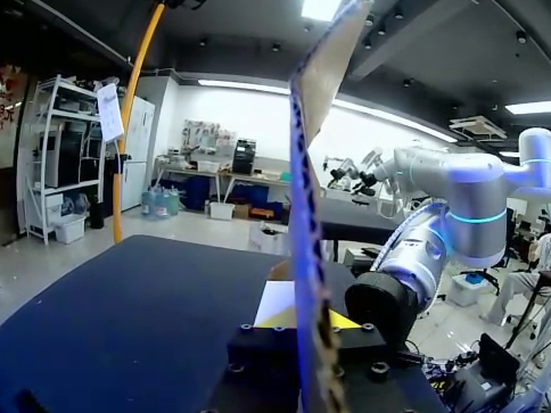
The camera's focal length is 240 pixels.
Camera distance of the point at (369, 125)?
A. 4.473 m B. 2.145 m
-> A.
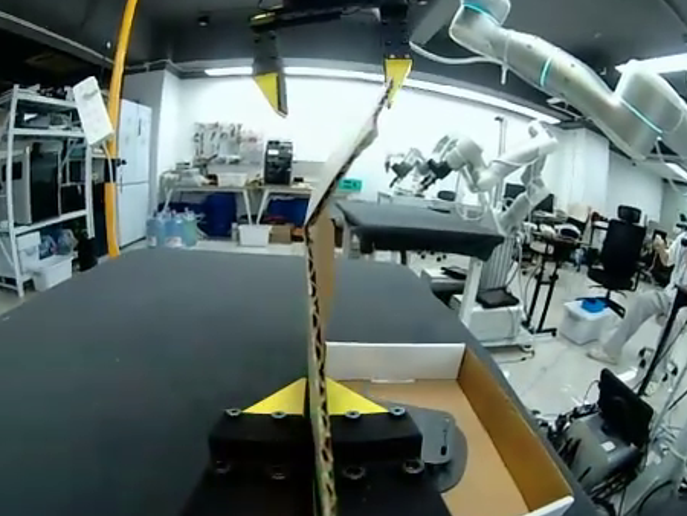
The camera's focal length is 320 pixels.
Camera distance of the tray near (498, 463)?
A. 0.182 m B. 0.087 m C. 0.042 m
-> A.
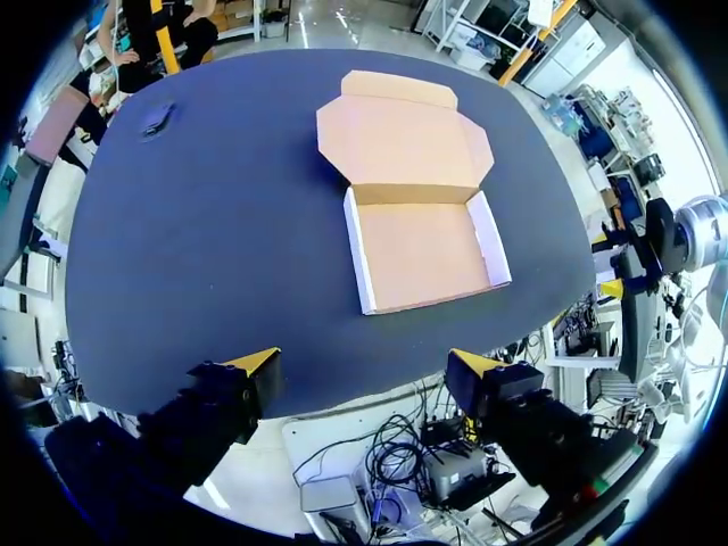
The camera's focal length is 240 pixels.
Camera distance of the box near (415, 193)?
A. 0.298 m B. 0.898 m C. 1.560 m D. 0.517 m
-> A.
